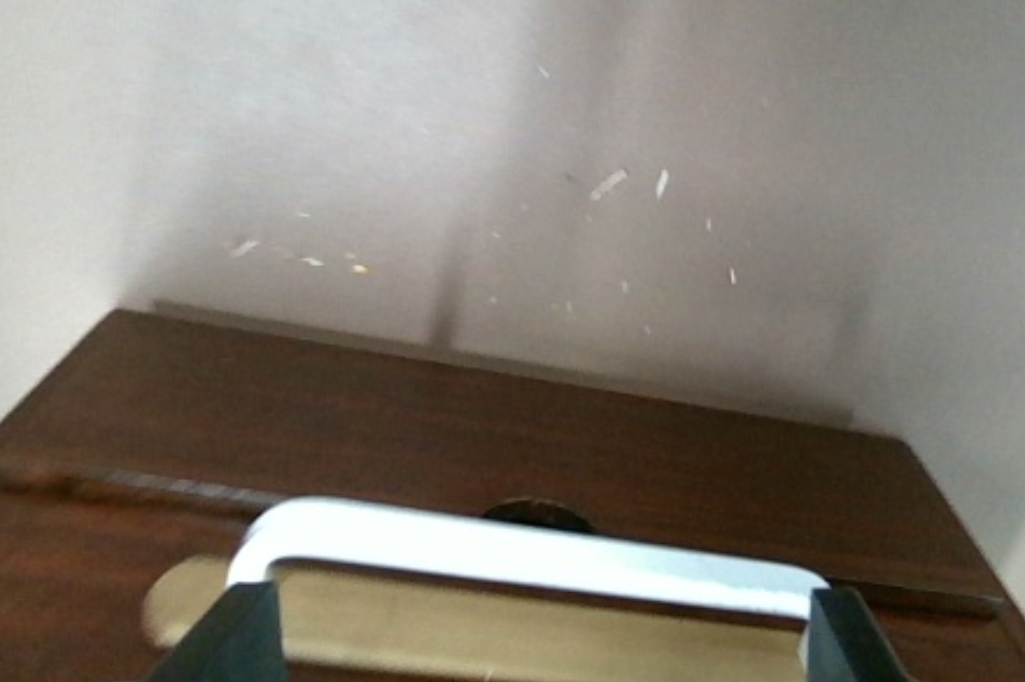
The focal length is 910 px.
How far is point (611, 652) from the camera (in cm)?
22.7
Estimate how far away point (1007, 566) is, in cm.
44.5
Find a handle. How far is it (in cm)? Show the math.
Pixel: (527, 550)
Edge pixels: (243, 540), (818, 575)
Size in the image = √((818 − 243)² + (575 − 540)²) = 576 px
Actual size ≈ 14.7 cm
Depth = focal length × actual size / size in the image = 910 × 14.7 / 576 = 23.2 cm
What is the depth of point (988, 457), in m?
0.417
